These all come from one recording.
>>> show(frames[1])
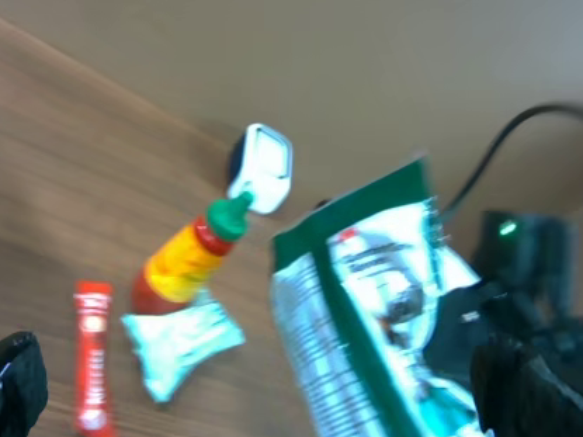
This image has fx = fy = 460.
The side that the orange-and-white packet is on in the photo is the left.
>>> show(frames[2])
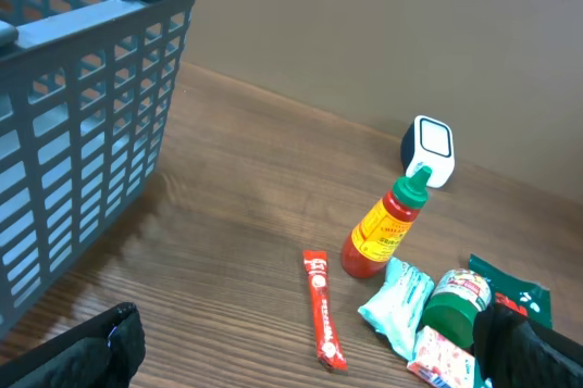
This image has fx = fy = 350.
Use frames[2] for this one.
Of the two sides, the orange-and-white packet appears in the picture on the right.
